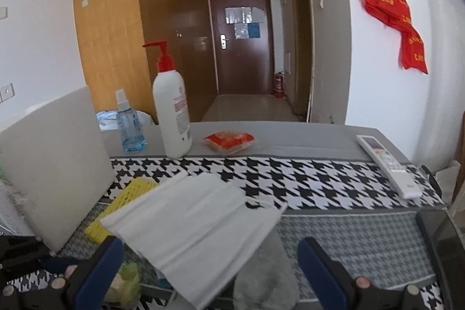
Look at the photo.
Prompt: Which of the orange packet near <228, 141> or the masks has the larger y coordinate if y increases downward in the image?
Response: the masks

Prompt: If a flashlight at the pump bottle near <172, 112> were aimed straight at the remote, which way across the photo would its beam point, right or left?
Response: right

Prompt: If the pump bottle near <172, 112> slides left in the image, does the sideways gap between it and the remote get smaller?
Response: no

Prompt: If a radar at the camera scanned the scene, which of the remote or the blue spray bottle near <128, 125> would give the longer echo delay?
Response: the blue spray bottle

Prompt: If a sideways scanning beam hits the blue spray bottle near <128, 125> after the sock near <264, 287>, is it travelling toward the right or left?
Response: left

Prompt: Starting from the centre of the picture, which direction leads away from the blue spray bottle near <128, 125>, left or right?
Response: right

